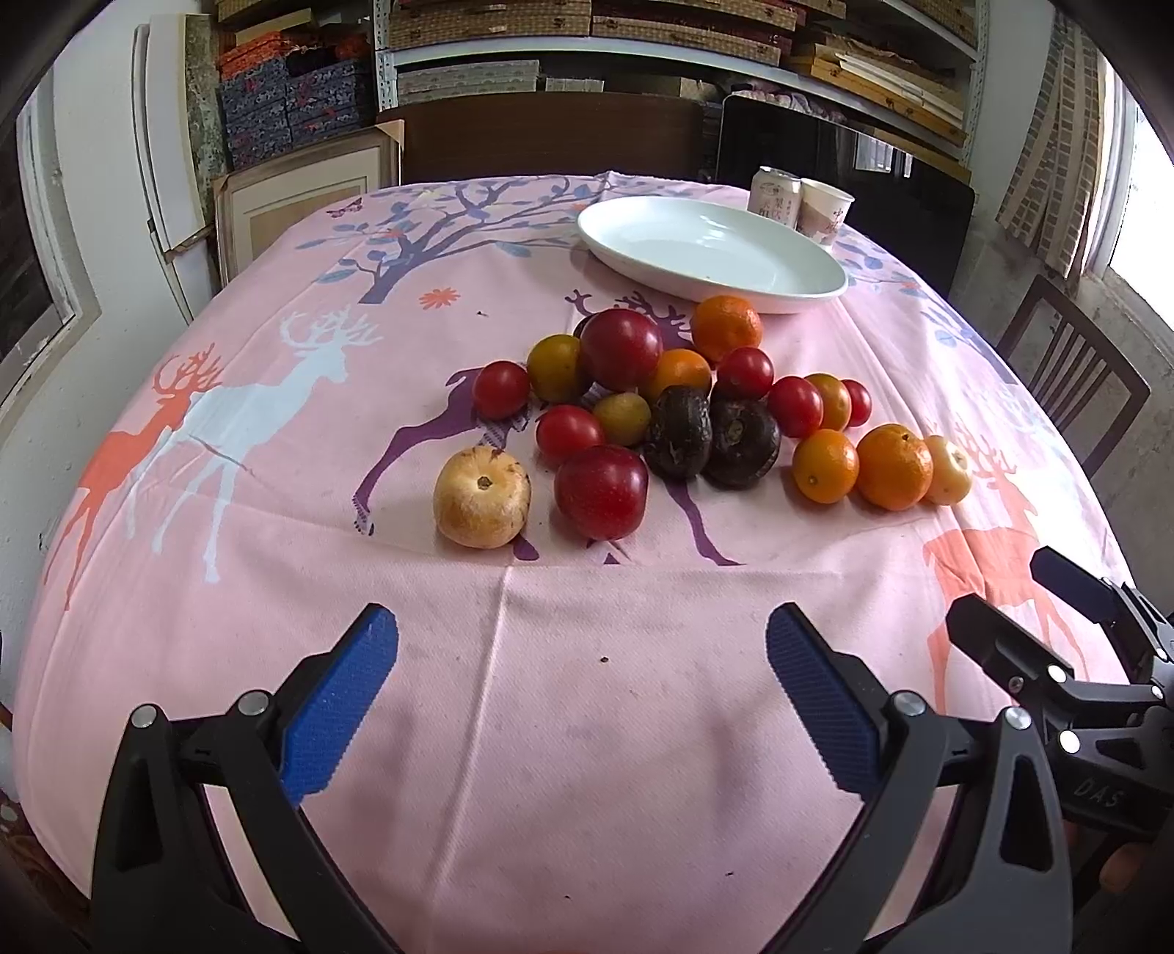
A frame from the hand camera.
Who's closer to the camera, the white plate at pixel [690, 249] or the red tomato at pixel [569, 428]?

the red tomato

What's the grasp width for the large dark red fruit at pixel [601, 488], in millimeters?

36 mm

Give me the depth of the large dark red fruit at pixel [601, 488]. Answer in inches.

6.8 in

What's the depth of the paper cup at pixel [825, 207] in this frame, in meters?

0.412 m

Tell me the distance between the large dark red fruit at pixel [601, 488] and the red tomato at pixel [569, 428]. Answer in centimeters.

4.1 cm

